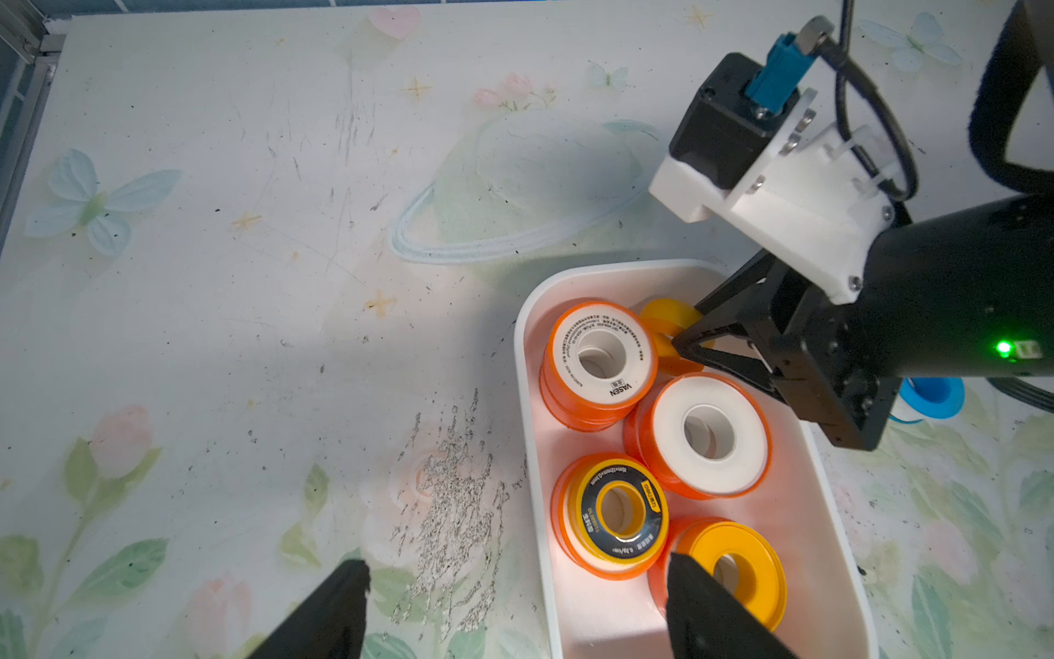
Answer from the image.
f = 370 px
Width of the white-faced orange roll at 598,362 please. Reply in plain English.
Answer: Close to 0.070 m.
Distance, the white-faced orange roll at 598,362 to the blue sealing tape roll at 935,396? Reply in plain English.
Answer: Straight line: 0.264 m.
